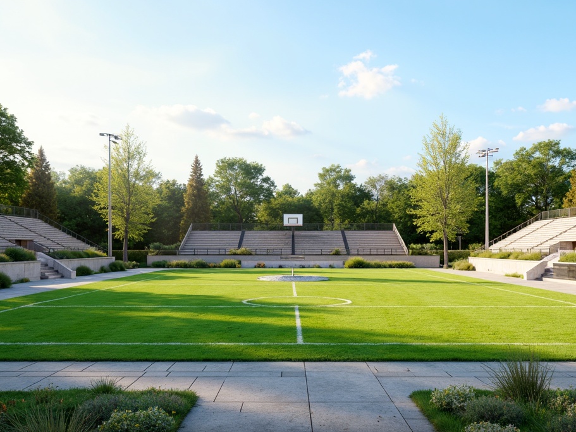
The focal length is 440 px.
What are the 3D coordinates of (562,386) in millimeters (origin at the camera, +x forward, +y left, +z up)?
(5959, -3798, -2354)

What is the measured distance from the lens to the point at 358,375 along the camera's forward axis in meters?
6.69

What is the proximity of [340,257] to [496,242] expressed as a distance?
671 inches

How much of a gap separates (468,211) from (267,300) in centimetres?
3513

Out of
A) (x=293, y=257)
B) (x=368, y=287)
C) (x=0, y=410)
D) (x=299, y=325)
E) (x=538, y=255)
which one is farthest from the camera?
(x=293, y=257)

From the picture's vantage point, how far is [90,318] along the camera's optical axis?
12.3 metres

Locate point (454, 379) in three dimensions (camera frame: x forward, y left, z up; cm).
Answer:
(640, -247, -243)

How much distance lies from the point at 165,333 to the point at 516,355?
7210mm

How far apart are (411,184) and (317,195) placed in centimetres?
1618

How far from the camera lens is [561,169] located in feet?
206

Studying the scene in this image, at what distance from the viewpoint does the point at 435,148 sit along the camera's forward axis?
1775 inches

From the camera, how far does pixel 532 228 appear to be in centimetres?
4355

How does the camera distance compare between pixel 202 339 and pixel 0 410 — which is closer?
pixel 0 410

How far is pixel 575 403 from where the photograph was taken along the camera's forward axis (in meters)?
4.45

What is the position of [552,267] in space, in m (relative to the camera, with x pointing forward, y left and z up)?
(26.69, -16.39, -3.18)

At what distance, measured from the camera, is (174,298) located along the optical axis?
1657 centimetres

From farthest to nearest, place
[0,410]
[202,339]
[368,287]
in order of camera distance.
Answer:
1. [368,287]
2. [202,339]
3. [0,410]

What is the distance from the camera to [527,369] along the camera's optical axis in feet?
19.3

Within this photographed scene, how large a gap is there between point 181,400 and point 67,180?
83519 mm

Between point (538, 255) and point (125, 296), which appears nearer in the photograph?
point (125, 296)

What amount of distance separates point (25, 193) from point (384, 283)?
49747 millimetres

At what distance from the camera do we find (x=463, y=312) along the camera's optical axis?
1301 centimetres

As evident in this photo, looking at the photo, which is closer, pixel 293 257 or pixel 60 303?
pixel 60 303
